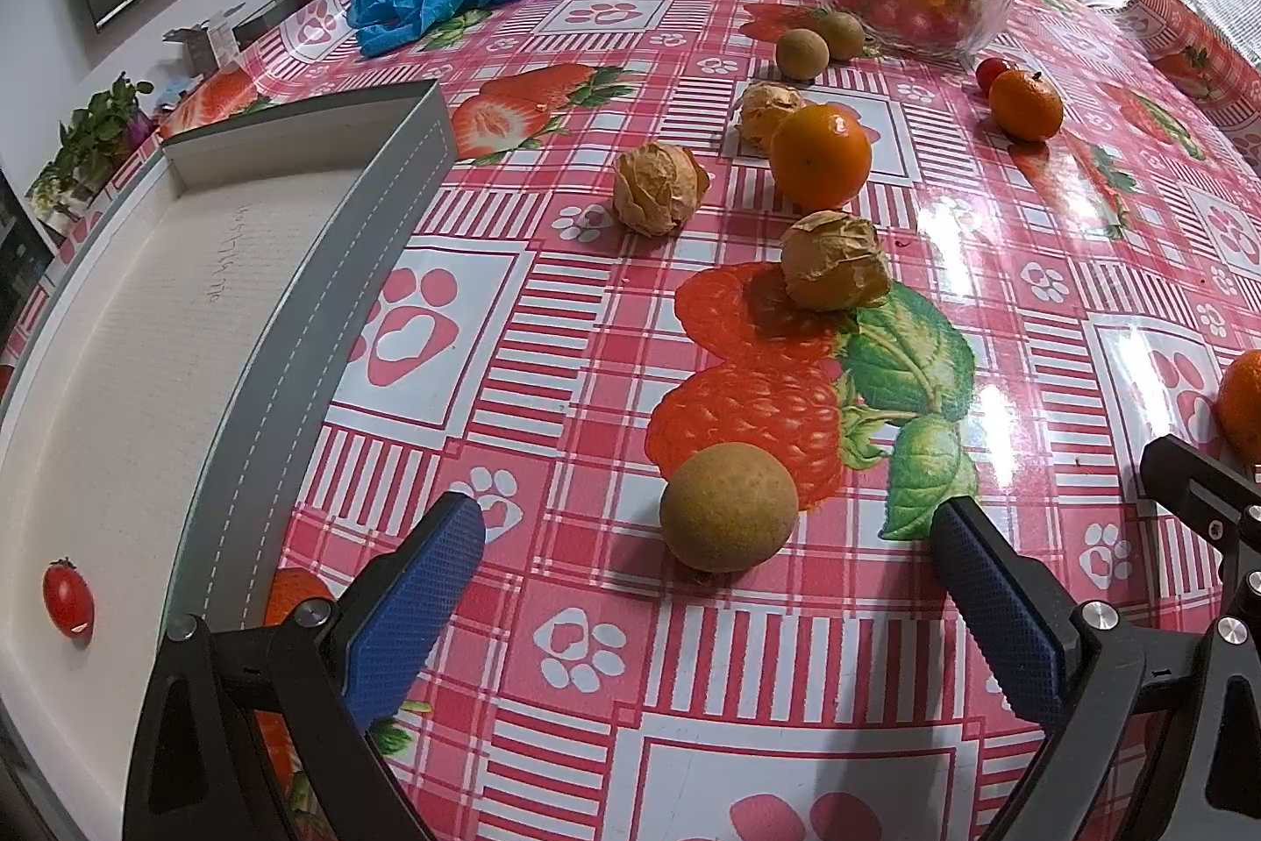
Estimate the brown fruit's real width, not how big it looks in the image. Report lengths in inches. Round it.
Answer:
Around 1 in
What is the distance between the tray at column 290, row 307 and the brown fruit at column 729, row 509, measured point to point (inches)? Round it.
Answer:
Around 5 in
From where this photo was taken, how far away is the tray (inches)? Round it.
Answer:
Around 4 in
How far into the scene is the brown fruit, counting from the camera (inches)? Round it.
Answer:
Around 4 in
